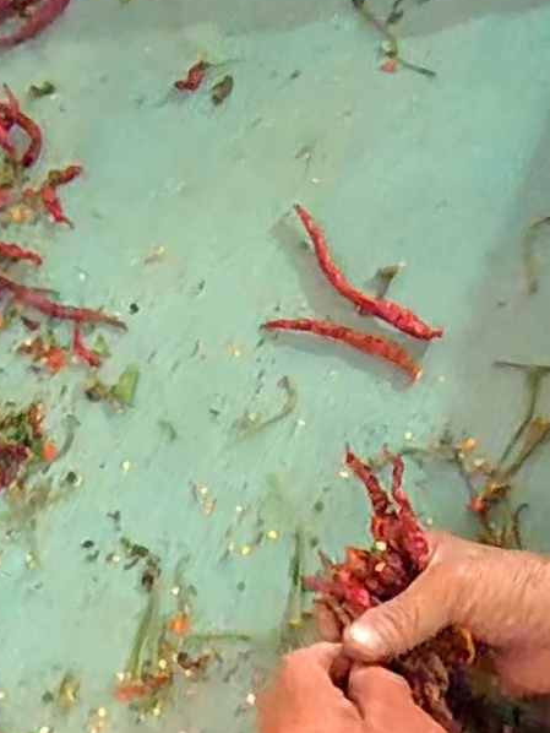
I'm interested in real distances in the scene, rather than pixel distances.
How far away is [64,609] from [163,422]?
0.113 meters

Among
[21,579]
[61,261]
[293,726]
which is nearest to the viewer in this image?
[293,726]

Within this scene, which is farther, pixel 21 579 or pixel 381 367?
pixel 381 367

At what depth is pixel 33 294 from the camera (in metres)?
0.488

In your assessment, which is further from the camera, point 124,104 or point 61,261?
point 124,104

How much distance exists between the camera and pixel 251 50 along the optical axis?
0.577 m

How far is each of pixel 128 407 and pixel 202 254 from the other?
113 millimetres

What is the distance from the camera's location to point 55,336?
0.479 meters

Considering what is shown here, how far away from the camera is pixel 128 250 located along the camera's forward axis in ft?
1.670

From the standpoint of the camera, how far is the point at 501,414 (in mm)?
439

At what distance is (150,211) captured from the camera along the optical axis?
517 mm

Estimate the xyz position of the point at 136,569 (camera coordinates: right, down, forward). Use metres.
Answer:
(-0.072, 0.106, 0.413)

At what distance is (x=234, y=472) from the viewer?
1.423 ft

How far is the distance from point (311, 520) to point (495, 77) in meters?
0.332

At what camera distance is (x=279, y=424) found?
1.465 ft

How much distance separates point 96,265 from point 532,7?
1.159 ft

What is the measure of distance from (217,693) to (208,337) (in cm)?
19.8

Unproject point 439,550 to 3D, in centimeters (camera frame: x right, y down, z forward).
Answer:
(7.0, 7.9, 34.5)

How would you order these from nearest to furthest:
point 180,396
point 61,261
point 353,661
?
point 353,661 < point 180,396 < point 61,261

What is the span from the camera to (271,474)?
432 mm

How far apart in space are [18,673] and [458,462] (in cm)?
25.0

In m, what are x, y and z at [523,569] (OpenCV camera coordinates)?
(0.101, 0.082, 0.327)

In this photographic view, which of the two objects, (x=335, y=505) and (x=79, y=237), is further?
(x=79, y=237)
